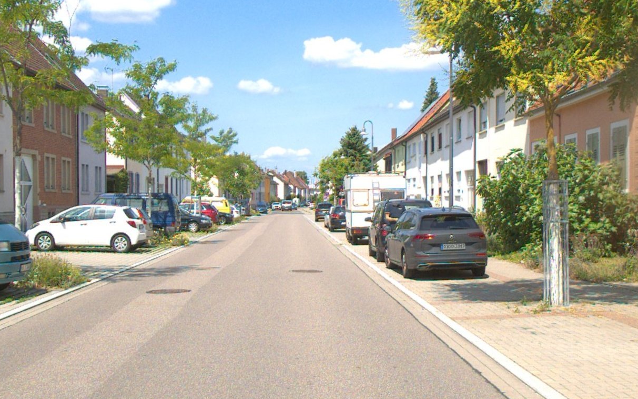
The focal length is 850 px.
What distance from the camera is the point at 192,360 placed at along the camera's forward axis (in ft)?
27.8

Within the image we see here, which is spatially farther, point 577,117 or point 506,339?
point 577,117

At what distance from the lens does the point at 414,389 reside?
7.26 metres

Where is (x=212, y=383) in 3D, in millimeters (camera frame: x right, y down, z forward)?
(-933, 1538, 7419)

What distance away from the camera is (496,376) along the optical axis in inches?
315

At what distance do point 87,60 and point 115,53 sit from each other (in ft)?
1.95

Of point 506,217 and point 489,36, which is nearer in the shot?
point 489,36

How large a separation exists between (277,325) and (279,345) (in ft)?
5.19

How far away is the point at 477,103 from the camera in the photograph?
1362 centimetres

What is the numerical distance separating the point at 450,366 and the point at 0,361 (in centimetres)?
450

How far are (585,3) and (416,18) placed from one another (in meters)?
2.58

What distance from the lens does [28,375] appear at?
25.1ft

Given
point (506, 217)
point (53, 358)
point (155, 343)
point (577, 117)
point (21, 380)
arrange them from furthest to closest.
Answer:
point (577, 117) > point (506, 217) > point (155, 343) > point (53, 358) > point (21, 380)

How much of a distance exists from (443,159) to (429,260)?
3720cm

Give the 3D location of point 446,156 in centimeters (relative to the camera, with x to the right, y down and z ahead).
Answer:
(786, -254, 5253)

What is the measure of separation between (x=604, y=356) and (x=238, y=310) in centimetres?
573

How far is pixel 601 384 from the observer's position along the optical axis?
7.47 metres

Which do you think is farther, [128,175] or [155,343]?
[128,175]

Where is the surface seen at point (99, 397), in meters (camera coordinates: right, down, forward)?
(-1.76, 1.51, 6.76)

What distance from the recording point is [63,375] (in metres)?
7.57

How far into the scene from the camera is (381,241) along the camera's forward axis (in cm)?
2319

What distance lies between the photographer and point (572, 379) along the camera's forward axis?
7692mm

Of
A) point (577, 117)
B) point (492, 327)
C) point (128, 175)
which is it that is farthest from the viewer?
point (128, 175)
